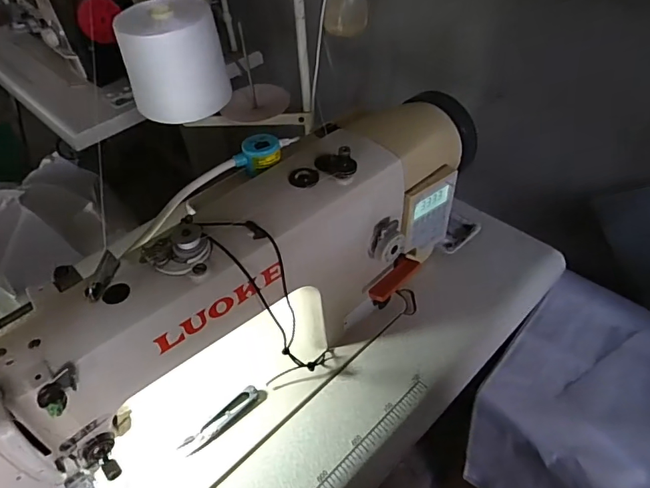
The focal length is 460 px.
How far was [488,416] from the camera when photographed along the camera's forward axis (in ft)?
2.458

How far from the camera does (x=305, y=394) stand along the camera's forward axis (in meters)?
0.527

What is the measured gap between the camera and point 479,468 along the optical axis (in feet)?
2.754

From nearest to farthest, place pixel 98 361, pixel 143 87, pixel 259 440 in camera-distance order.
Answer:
pixel 98 361 → pixel 259 440 → pixel 143 87

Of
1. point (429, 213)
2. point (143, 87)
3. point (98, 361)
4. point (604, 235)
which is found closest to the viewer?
point (98, 361)

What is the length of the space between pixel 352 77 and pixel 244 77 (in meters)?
0.336

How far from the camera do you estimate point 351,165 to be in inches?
17.52

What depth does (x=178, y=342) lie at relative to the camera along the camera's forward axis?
0.374 m

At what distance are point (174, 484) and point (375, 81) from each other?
0.936 m

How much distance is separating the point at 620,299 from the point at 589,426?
26.6 centimetres

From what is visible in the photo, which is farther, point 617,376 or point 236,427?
point 617,376

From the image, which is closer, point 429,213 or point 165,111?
point 429,213

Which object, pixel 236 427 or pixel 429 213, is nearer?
pixel 236 427

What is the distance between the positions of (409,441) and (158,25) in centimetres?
68.7

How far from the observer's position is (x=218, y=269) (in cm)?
37.7

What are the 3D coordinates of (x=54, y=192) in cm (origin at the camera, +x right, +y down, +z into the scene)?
(-83.6, -16.0, 139.6)

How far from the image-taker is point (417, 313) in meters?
0.610

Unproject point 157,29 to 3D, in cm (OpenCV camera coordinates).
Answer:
(-25.9, -33.0, 70.1)

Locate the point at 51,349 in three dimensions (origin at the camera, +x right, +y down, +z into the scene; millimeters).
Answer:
(-196, 76, 324)

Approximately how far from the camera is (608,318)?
82.5 centimetres

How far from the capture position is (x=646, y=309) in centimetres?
82.8

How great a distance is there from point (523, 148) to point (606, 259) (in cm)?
26.9

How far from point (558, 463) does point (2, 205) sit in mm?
1454
